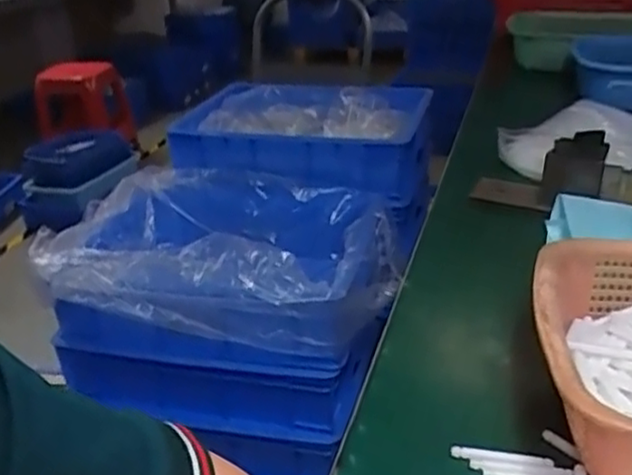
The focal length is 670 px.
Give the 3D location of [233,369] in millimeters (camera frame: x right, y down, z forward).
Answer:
(-104, 166, 845)

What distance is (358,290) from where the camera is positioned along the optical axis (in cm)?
84.3

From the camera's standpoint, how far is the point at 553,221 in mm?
644

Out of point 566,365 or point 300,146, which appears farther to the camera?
point 300,146

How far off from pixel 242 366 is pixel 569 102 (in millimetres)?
523

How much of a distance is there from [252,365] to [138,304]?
159 mm

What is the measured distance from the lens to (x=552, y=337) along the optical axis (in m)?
0.376

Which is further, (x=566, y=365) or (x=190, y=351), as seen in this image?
(x=190, y=351)

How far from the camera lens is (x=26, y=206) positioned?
231.6 centimetres

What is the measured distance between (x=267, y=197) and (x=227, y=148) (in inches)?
4.45

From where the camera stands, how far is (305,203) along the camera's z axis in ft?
3.357

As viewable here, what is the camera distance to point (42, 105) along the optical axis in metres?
2.580

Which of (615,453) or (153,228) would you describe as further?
(153,228)

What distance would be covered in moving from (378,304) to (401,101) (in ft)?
1.546

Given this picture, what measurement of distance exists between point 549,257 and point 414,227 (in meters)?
0.596

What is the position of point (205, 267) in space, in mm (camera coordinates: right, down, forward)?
(-132, 36, 806)

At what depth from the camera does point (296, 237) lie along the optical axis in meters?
1.057

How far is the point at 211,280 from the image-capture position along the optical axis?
80.5 centimetres

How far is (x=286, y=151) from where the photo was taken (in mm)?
1082

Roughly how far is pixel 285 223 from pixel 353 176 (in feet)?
0.422

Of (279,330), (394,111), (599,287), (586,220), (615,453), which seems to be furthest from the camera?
(394,111)

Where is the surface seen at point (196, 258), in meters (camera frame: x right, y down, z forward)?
(-0.145, 0.026, 0.814)

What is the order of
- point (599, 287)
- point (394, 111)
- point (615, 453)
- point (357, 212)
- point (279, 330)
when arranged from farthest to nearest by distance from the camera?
1. point (394, 111)
2. point (357, 212)
3. point (279, 330)
4. point (599, 287)
5. point (615, 453)
